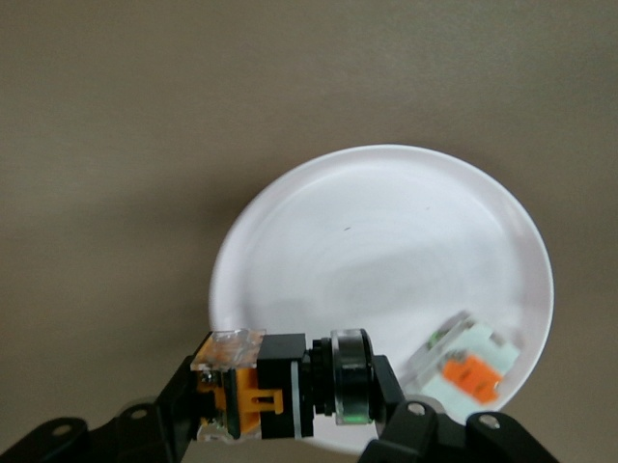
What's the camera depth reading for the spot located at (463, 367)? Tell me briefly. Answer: Approximately 201 mm.
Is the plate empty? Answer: No, mostly bare but not empty
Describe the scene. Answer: A round white plate sits on a plain brownish surface, with a small pale and orange part near its edge. In the foreground, black gripper jaws are around a black, clear and orange part. The view is slightly blurry.
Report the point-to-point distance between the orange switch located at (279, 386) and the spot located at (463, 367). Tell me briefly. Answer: approx 121 mm
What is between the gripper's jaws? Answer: A small black part with a rounded end, joined to or beside a clear and orange piece, is between the jaws.
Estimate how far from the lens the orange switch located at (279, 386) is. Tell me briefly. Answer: Estimated at 128 mm.
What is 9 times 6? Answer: Nine times six is 54.
